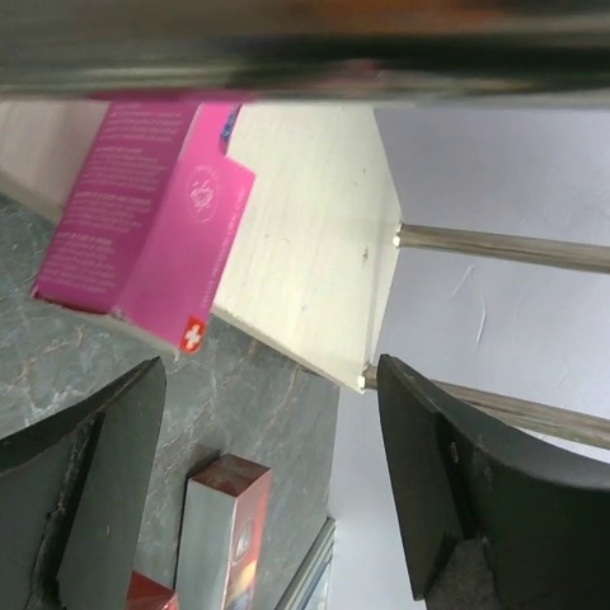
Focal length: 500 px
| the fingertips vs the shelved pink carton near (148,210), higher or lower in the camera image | lower |
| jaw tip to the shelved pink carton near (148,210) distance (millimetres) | 58 |
